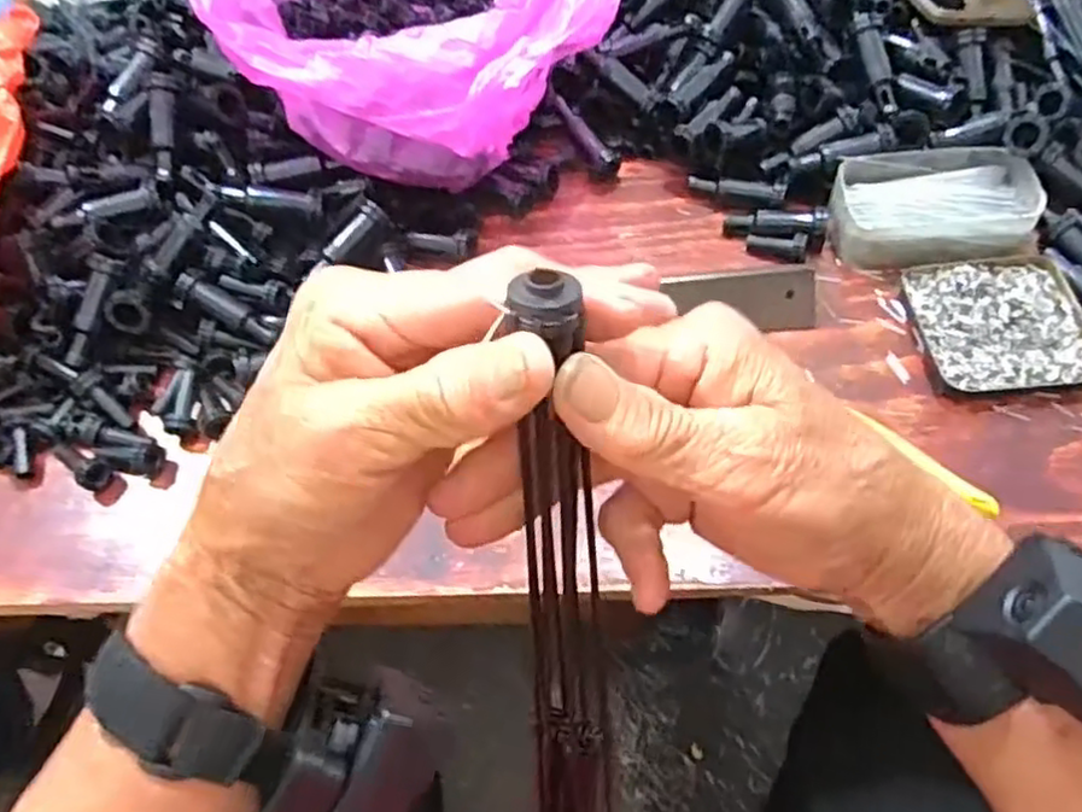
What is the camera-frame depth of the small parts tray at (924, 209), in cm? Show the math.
Edge pixels: (828, 217), (1047, 196)
Real span across the line of sight ~ 13.8 cm
Apparent span = sqrt((1047 - 828)**2 + (217 - 196)**2) = 220 px
Focal length ~ 800 px
Distance = focal length * real span / apparent span = 800 * 13.8 / 220 = 50.2 cm
